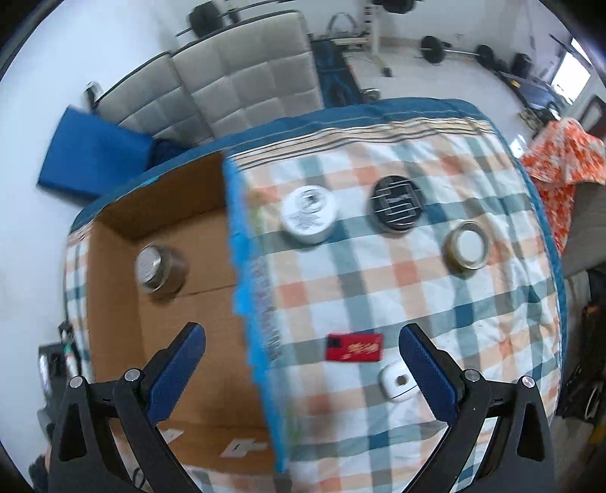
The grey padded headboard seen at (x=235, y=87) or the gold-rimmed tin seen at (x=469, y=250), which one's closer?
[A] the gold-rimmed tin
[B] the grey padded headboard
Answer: A
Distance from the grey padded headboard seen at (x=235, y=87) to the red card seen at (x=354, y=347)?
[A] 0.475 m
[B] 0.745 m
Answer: B
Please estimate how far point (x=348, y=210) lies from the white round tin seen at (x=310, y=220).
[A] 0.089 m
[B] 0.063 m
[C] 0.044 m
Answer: B
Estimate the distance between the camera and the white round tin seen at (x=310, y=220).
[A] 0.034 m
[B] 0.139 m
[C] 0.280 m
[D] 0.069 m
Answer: C
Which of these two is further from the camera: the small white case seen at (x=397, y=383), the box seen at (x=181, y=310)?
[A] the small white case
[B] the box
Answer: B
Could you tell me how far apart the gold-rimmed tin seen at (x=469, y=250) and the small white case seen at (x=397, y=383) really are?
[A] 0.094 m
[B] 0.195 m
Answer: B
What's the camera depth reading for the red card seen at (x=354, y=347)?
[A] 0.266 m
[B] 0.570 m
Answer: A
